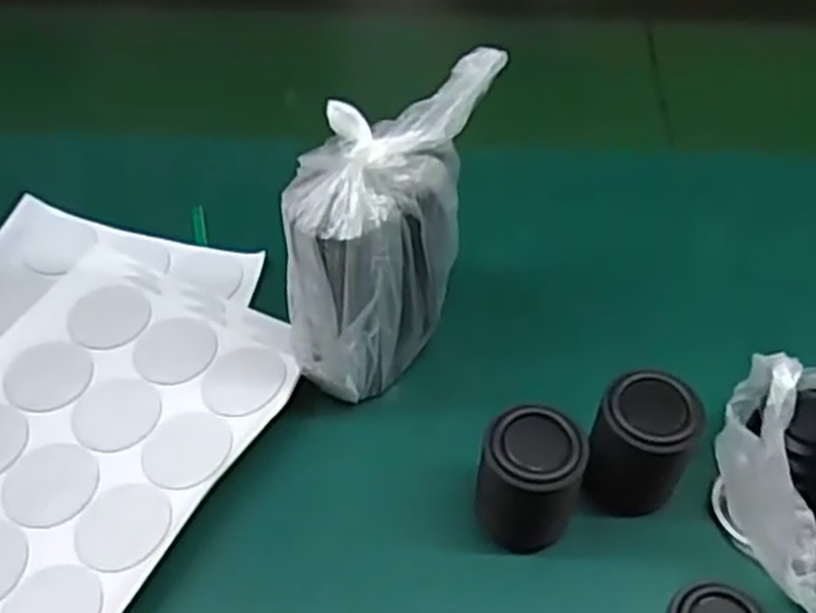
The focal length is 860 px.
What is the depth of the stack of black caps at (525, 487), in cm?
34.8
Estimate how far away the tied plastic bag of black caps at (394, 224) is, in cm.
37.6
